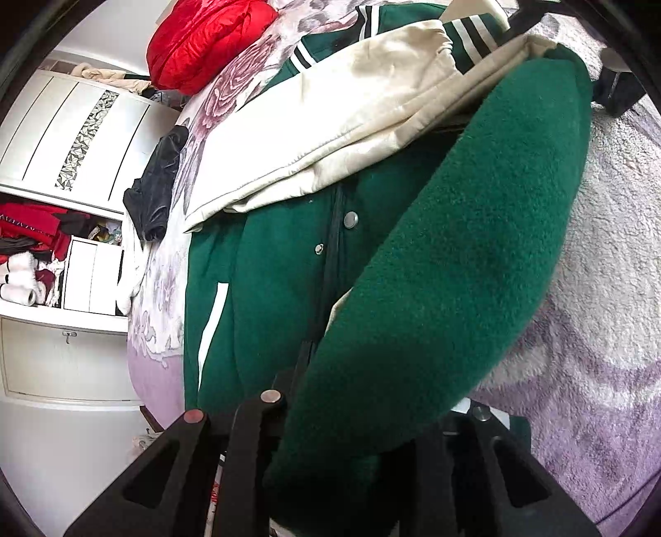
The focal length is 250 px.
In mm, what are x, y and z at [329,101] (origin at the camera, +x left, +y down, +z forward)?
(4, -195, 225)

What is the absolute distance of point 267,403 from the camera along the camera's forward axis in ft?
0.237

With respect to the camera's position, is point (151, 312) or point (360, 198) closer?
point (360, 198)

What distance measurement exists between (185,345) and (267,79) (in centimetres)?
53.2

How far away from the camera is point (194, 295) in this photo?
321 mm

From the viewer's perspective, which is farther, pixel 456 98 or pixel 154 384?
pixel 154 384

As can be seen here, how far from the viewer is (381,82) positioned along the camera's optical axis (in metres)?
0.192

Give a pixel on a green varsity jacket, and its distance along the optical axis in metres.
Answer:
[289, 269], 0.238 metres

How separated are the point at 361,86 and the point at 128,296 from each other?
92.5 cm

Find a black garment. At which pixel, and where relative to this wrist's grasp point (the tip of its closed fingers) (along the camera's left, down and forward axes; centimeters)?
(157,182), offset (54.9, -34.4, 47.9)

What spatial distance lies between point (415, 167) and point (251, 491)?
0.215m

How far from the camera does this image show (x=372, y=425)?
0.053 metres

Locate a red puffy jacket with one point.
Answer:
(207, 41)

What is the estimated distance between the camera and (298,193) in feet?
0.773

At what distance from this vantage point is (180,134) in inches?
25.46

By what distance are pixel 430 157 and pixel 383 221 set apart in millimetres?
68

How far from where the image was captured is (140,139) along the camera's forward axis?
113.5 cm

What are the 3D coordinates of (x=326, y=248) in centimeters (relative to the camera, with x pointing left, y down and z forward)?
(0.5, -2.8, 22.0)

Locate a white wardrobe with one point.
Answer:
[62, 136]

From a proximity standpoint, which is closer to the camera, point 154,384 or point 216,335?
point 216,335

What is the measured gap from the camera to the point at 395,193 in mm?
188
